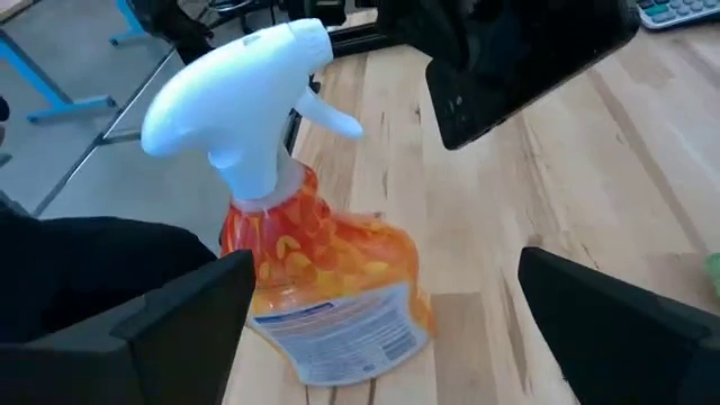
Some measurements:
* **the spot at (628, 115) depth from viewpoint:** 41.2 centimeters.
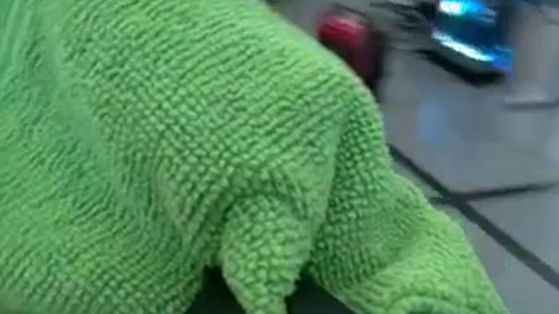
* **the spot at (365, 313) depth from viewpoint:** 9.9 centimeters.
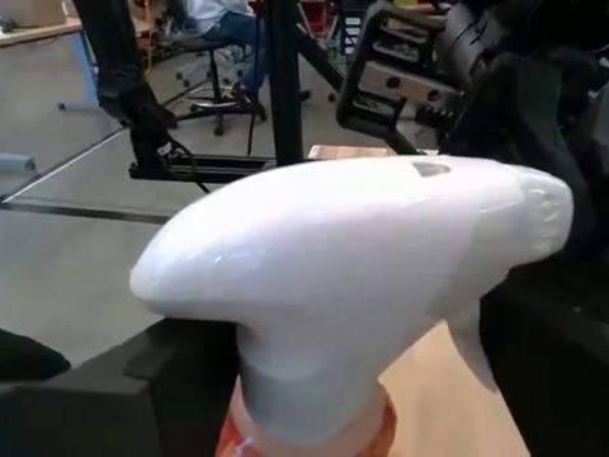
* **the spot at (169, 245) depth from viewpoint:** 7.2 centimeters.
